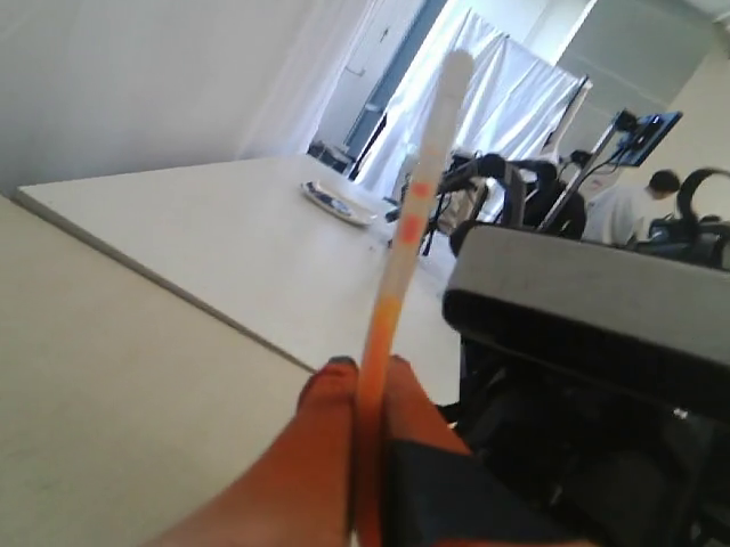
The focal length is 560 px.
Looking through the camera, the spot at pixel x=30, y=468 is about 37.2 cm away.
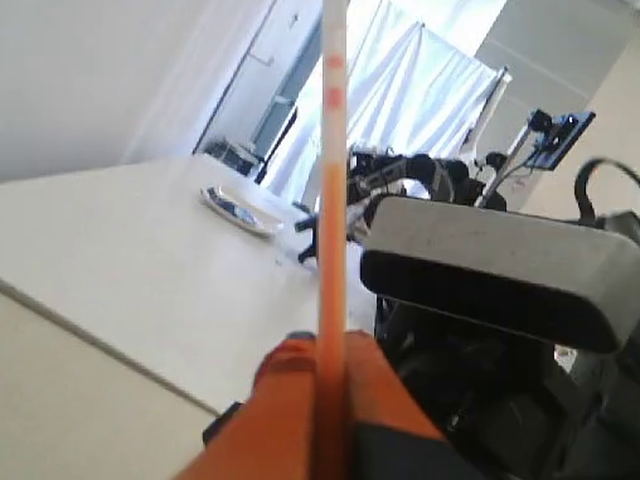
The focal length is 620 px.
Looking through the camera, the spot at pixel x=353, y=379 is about 9.6 cm away.
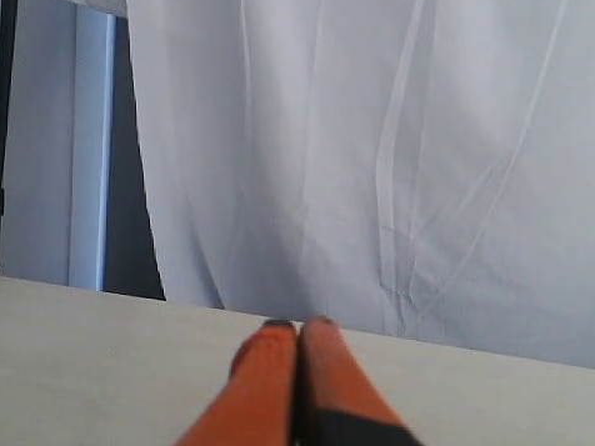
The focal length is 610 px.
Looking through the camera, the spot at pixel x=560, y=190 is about 79.4 cm away.
